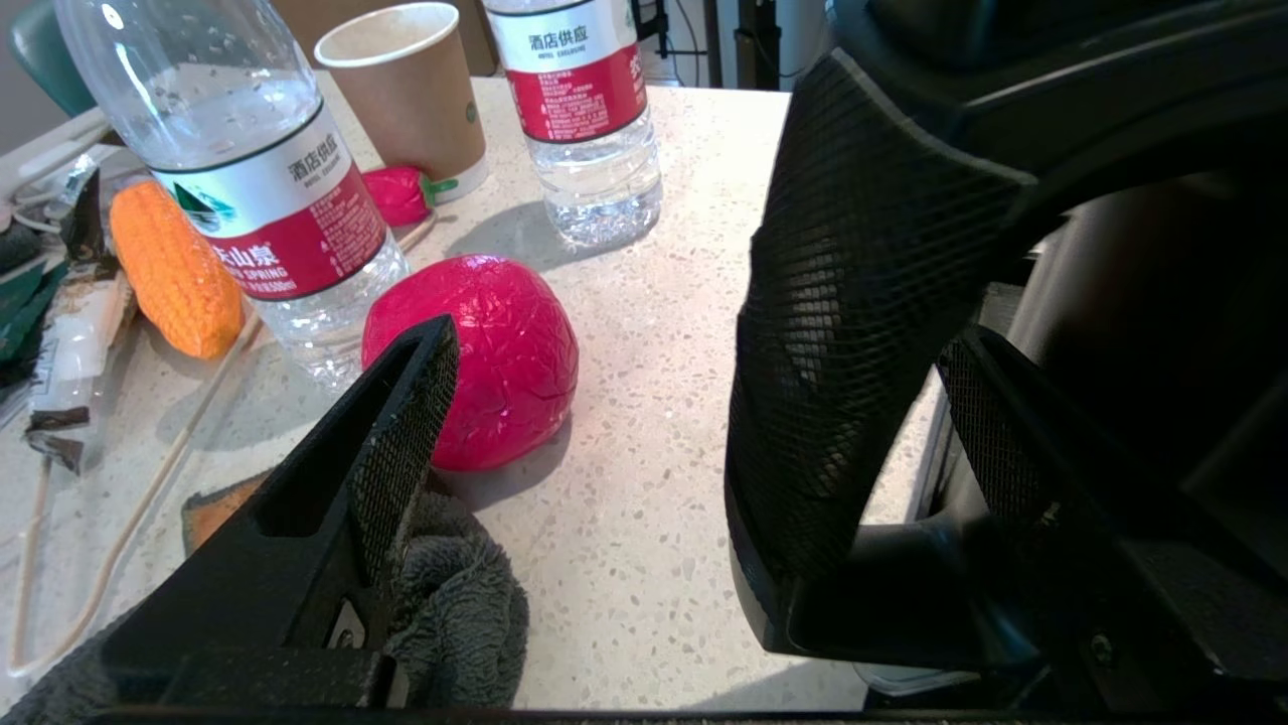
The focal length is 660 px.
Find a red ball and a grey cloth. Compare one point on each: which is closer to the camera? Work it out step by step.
Red ball: at (516, 379), depth ≈ 21.9 cm
Grey cloth: at (458, 640), depth ≈ 18.5 cm
Comparison: 18.5 < 21.9
Answer: grey cloth
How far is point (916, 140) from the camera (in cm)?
6.2
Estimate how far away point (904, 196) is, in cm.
6.5
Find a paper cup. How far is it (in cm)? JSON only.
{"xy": [390, 53], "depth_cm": 33.2}
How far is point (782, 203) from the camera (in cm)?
7.9
